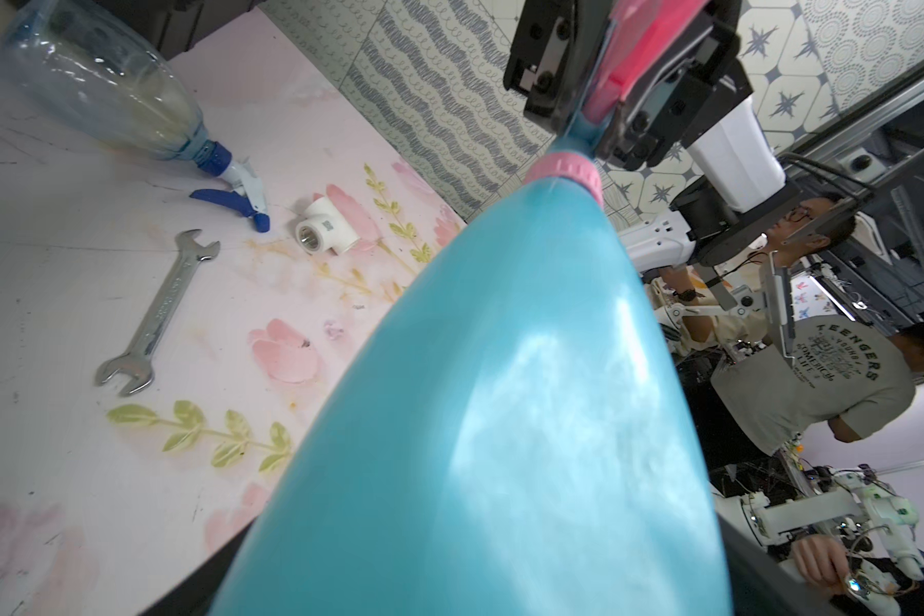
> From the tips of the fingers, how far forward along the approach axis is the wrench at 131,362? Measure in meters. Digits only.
0.141
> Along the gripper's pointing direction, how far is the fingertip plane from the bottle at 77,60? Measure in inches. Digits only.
9.6
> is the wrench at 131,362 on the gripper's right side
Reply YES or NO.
NO
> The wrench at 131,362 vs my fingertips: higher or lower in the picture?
higher
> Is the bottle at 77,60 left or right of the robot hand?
left
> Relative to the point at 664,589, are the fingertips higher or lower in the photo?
higher
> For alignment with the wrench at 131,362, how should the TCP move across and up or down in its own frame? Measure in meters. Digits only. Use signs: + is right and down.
[-0.256, 0.063]
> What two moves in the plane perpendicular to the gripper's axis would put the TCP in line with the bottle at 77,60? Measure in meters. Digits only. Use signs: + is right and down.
[-0.307, -0.121]
